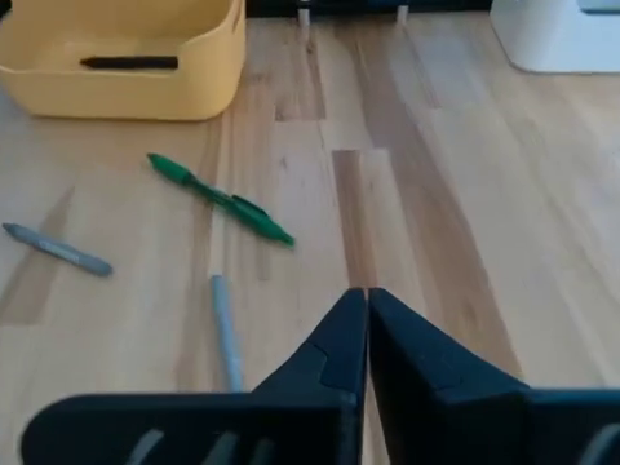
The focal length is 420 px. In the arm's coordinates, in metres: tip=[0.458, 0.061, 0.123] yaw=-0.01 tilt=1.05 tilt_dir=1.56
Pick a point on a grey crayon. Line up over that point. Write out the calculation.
Grey crayon: pixel (57, 248)
Going straight down, the gripper lands at: (351, 433)
Gap right in the picture ≈ -0.185 m
Gap up in the picture ≈ 0.105 m
Picture right, in the arm's axes = (cos(yaw), sin(yaw)) = (cos(-0.01), sin(-0.01)) = (1.000, -0.010)
Picture up, in the arm's axes = (-sin(yaw), cos(yaw)) = (0.010, 1.000)
Move = gap right * picture right + gap up * picture up = -0.185 * (1.000, -0.010) + 0.105 * (0.010, 1.000) = (-0.184, 0.107) m
Target = tip + move = (0.458, 0.061) + (-0.184, 0.107) = (0.274, 0.168) m
Distance to move = sqrt((-0.184)^2 + 0.107^2) = 0.213 m
Lined up already (within 0.02 m)? 0.213 >= 0.02, so no
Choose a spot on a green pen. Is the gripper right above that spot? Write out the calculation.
Green pen: pixel (220, 198)
Going straight down, the gripper lands at: (351, 433)
Gap right in the picture ≈ -0.087 m
Gap up in the picture ≈ 0.149 m
Picture right, in the arm's axes = (cos(yaw), sin(yaw)) = (cos(-0.01), sin(-0.01)) = (1.000, -0.010)
Picture up, in the arm's axes = (-sin(yaw), cos(yaw)) = (0.010, 1.000)
Move = gap right * picture right + gap up * picture up = -0.087 * (1.000, -0.010) + 0.149 * (0.010, 1.000) = (-0.086, 0.150) m
Target = tip + move = (0.458, 0.061) + (-0.086, 0.150) = (0.372, 0.211) m
Distance to move = sqrt((-0.086)^2 + 0.150^2) = 0.173 m
Lined up (within 0.02 m)? 0.173 >= 0.02, so no
